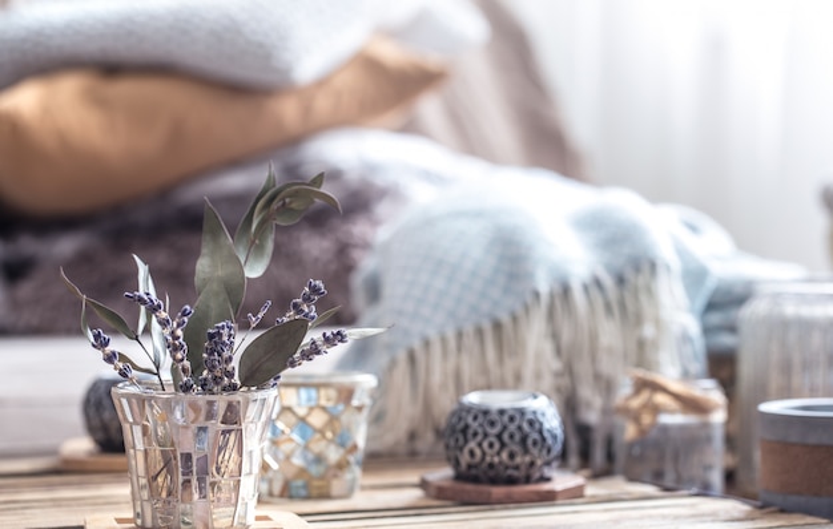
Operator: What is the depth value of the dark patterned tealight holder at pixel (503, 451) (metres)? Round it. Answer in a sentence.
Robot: From the viewpoint of this photo, the dark patterned tealight holder at pixel (503, 451) is 1.4 m away.
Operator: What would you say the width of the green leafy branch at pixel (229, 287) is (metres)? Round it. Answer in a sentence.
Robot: Measured across, the green leafy branch at pixel (229, 287) comes to 0.1 m.
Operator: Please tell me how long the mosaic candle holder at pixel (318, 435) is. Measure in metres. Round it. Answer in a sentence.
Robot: The length of the mosaic candle holder at pixel (318, 435) is about 0.1 m.
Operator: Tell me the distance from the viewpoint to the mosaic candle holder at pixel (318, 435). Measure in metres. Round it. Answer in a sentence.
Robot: The mosaic candle holder at pixel (318, 435) has a depth from the camera of 1.4 m.
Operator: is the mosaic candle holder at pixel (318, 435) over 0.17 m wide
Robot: no
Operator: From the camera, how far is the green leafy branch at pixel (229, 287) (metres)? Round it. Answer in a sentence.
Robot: In this image, the depth of the green leafy branch at pixel (229, 287) is roughly 1.2 m.
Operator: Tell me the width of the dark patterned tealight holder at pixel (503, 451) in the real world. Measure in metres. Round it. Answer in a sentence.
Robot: To grasp the dark patterned tealight holder at pixel (503, 451), the gripper must open about 0.1 m.
